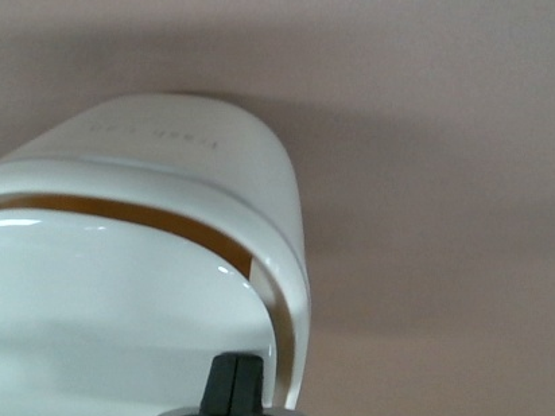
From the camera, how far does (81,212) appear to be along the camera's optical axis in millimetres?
148

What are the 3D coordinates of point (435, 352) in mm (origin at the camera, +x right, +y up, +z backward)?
(102, -93, -338)

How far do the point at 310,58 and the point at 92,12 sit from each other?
0.365 feet

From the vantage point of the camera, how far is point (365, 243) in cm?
30.5

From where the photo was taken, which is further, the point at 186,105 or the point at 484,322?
the point at 484,322

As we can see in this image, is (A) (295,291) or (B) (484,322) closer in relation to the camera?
(A) (295,291)

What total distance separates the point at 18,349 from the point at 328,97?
0.596 ft

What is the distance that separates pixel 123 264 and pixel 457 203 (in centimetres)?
20.3

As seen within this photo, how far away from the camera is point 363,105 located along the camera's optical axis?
27.0 cm

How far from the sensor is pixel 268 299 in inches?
6.25

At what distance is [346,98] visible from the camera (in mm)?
269

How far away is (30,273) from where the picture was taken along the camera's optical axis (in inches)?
6.14

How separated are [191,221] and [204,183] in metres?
0.015

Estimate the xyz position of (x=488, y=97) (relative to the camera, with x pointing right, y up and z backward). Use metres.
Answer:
(0.109, 0.057, -0.266)

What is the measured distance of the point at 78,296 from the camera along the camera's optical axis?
0.521ft

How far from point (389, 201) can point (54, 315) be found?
0.190 metres

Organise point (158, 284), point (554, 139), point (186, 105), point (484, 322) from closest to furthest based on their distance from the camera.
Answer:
point (158, 284) < point (186, 105) < point (554, 139) < point (484, 322)

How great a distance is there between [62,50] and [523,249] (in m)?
0.278

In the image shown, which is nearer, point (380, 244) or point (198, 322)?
point (198, 322)

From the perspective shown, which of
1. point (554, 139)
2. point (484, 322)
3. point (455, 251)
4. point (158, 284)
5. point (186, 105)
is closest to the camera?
point (158, 284)

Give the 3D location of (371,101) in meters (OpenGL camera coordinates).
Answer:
(0.049, 0.055, -0.269)

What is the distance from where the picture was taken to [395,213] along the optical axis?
29.6cm

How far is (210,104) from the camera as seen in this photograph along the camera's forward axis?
0.259 m
